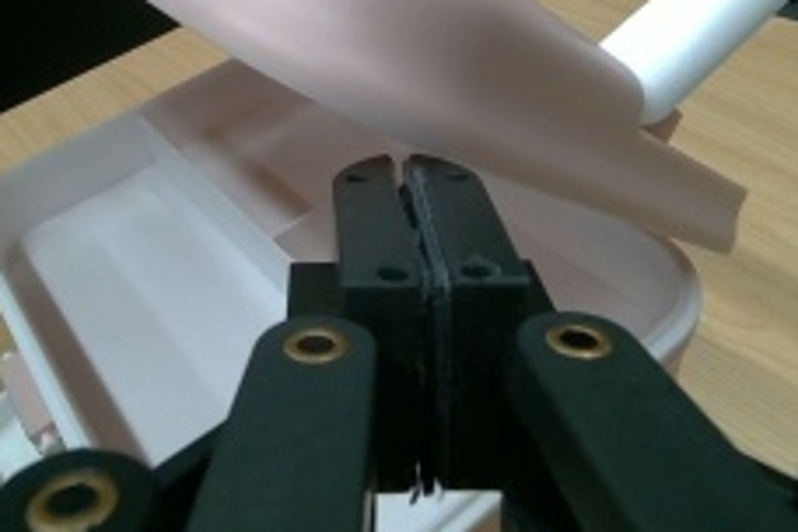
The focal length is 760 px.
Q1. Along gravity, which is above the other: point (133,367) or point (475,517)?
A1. point (475,517)

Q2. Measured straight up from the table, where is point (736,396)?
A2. 0.0 centimeters

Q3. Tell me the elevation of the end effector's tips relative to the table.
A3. 22.0 centimeters

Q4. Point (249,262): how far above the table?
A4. 11.1 centimeters

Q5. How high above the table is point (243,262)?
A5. 11.1 centimeters

